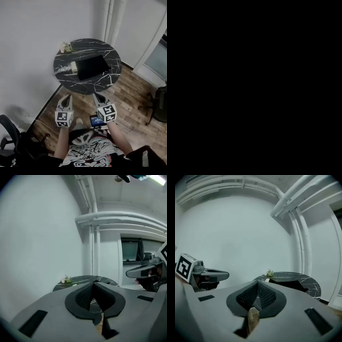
Please report the distance between the lens and pixel (129, 249). Answer in meters. Use a full sentence. The picture puts pixel (129, 249) at a depth of 1.213 m.
Measure how far the table seen at (81, 280) and pixel (54, 288) are from each other. Answer in meters. Use a full sentence. The Euclidean distance from the table seen at (81, 280) to pixel (54, 288) measures 0.404 m.
depth check: pixel (104, 277) vs pixel (51, 248), which is farther
Use a full sentence. Of the pair pixel (104, 277) and pixel (51, 248), the one farther out is pixel (104, 277).
